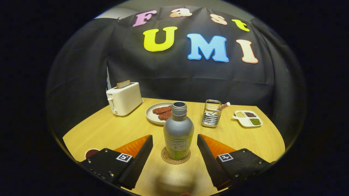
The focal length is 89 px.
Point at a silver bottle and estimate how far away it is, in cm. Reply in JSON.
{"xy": [179, 130], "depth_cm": 14.3}
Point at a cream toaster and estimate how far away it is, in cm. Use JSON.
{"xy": [124, 99], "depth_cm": 43.2}
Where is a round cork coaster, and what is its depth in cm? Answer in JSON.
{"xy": [175, 161], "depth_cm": 20.0}
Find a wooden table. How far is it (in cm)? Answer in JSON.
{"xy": [245, 138], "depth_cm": 24.2}
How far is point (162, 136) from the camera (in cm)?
30.7
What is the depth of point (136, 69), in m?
0.75
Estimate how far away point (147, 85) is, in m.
0.79
